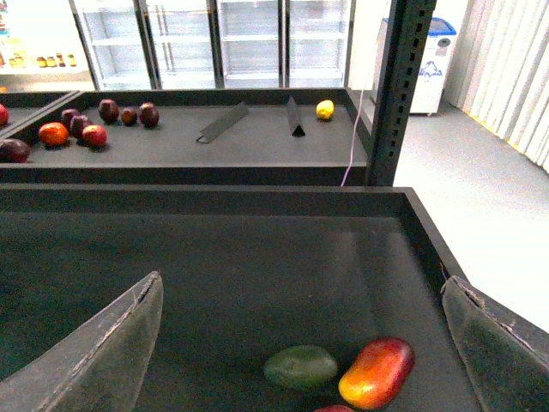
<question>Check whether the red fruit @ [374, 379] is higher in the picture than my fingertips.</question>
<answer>no</answer>
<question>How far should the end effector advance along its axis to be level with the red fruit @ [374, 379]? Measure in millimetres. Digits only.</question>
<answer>188</answer>
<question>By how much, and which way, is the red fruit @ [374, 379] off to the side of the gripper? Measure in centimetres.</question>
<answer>right: 11.7</answer>
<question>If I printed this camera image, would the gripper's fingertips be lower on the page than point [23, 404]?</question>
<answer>no</answer>
